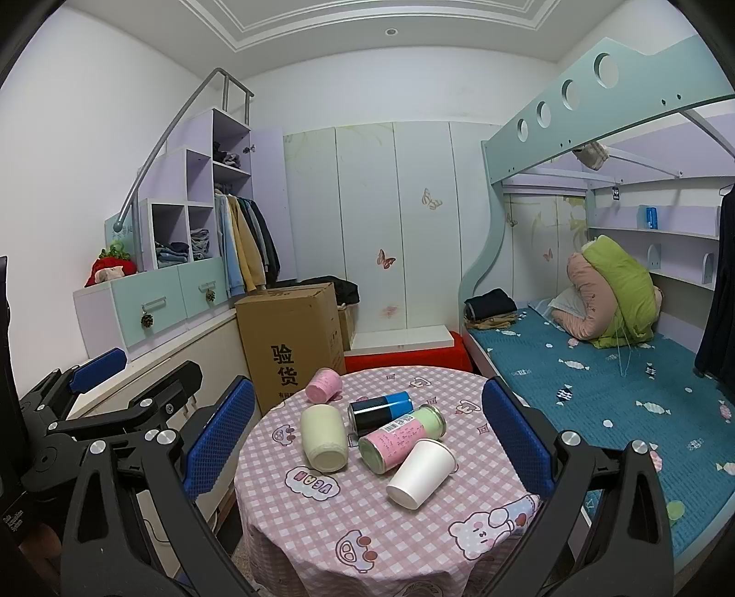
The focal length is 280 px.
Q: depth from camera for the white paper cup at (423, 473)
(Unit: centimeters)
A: ~31.5 centimeters.
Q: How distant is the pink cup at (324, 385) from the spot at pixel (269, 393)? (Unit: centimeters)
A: ~92.0 centimeters.
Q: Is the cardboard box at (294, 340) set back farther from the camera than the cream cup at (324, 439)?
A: Yep.
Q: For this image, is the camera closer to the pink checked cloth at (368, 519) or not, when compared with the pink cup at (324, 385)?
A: Yep.
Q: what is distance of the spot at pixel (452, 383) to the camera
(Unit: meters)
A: ~0.625 meters.
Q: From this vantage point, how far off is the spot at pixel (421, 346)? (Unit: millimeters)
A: ~1661 millimeters.
